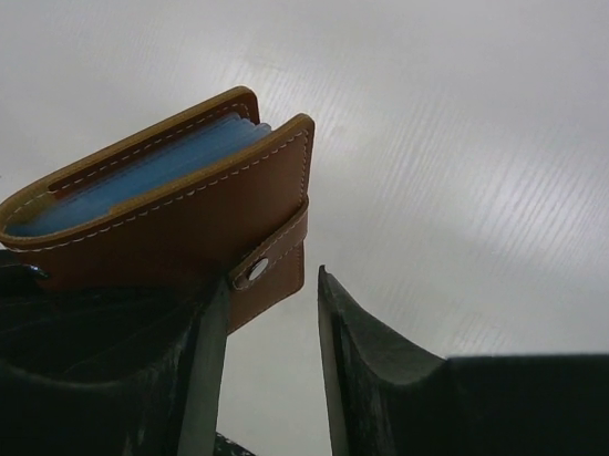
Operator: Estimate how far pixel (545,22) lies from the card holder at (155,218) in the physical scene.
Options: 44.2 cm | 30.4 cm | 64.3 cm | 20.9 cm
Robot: 30.4 cm
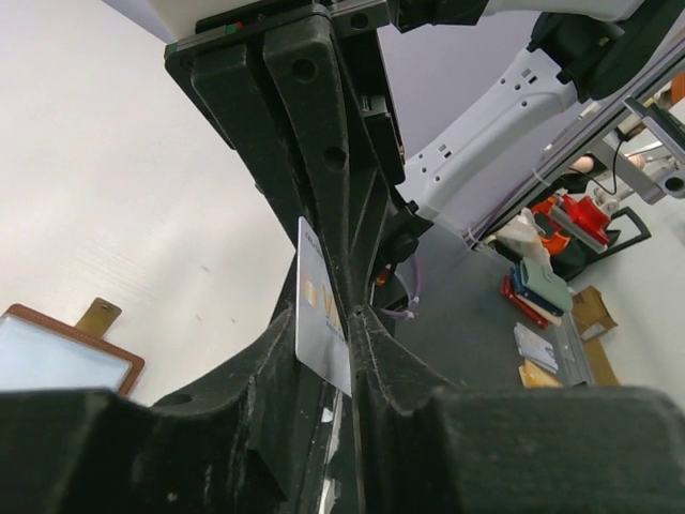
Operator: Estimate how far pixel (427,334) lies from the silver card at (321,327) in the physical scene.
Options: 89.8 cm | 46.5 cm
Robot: 46.5 cm
